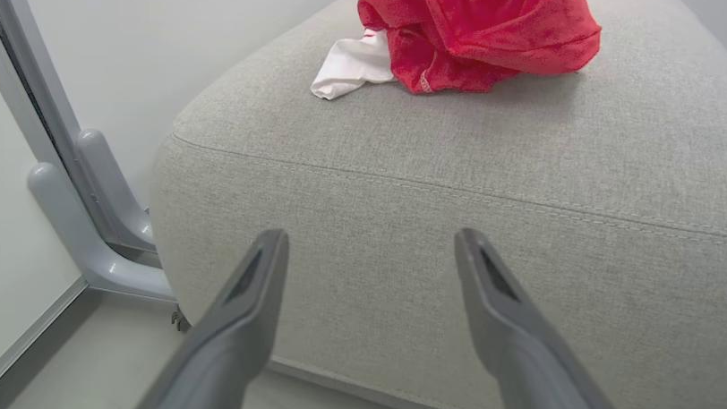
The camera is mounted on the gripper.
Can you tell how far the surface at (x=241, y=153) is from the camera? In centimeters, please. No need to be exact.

34 centimeters.

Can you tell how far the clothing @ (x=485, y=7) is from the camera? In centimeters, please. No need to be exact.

29 centimeters.

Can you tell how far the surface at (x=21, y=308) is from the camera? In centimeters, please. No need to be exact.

52 centimeters.

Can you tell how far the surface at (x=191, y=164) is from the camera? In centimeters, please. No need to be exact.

36 centimeters.

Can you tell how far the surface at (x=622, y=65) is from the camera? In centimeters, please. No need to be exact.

36 centimeters.

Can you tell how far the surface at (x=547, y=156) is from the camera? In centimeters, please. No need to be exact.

28 centimeters.

